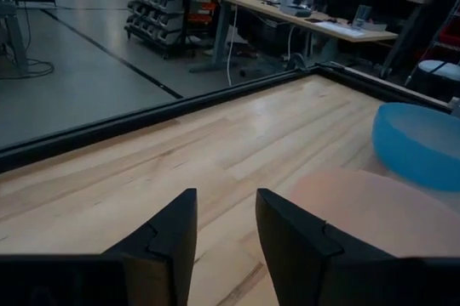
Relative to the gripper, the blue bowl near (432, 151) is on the right.
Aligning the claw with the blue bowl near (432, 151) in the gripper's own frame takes 252 mm right and 47 mm down.
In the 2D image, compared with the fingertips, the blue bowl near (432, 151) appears higher.
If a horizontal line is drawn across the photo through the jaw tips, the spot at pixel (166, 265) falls below it.
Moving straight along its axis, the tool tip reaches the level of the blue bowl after 201 mm.
